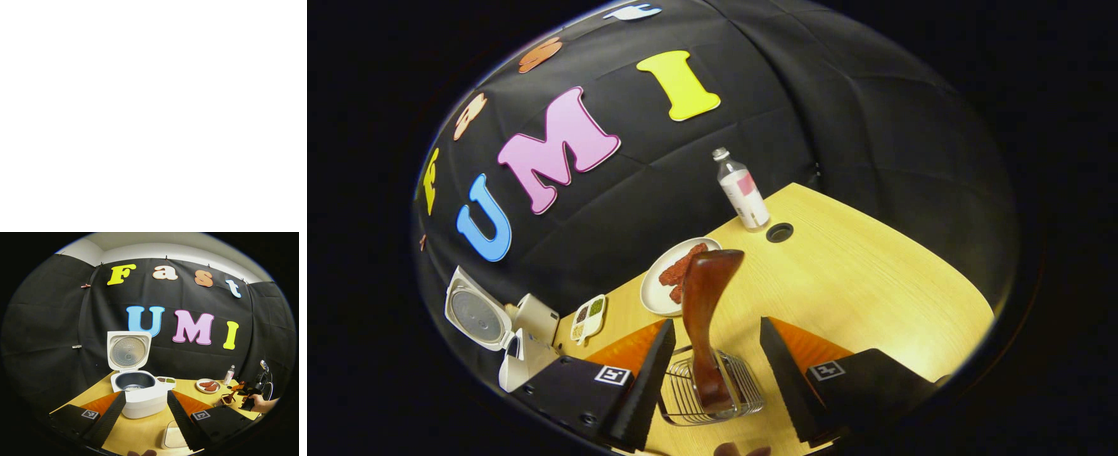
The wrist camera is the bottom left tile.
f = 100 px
Which is closer to where the photo was taken from, point (114, 323) or the open rice cooker at (139, 390)?
open rice cooker at (139, 390)
What depth would a depth sensor at the camera report for point (158, 317) (millimetres)? No need to be exact.
780
please estimate depth for point (213, 299)
[millimetres] No need to be exact.
680
How much deeper does point (168, 295) sit in the image than point (116, 365) (millimetres)? No need to be exact.
232
does point (94, 279) sit further than 500 mm away from the lens
(Y/N)
Y
Please report the distance between the lens and point (142, 321). [millimetres] No need to be exact.
799
